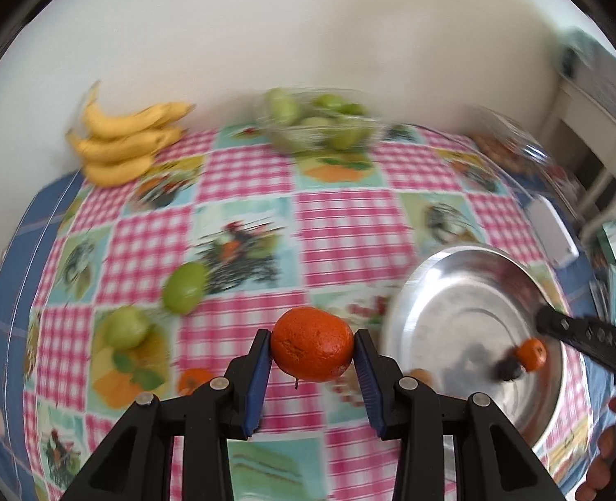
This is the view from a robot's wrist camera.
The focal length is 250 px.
Q: Order pixel (x=515, y=345) and pixel (x=285, y=427) by distance to the camera: which is closest?
a: pixel (x=285, y=427) b: pixel (x=515, y=345)
A: a
Q: Along the viewing direction, how far away is pixel (x=433, y=150)?
a: 0.38 metres b: 0.20 metres
A: a
Q: What's the distance from my viewpoint to pixel (x=264, y=264)?
a: 0.45 metres b: 0.24 metres
A: b
Q: i need the depth for pixel (x=453, y=80)
a: 0.34 metres b: 0.81 metres c: 0.53 metres
A: a
Q: How much is the distance from pixel (x=433, y=150) to pixel (x=264, y=264)?
a: 0.35 metres b: 0.53 metres c: 0.80 metres
A: a
Q: Give me the range from the camera to pixel (x=285, y=103).
a: 0.49 metres b: 0.31 metres c: 0.77 metres
A: b
Q: Does pixel (x=367, y=164) sit beyond the 0.66 metres mark from the camera?
a: Yes b: No
A: b
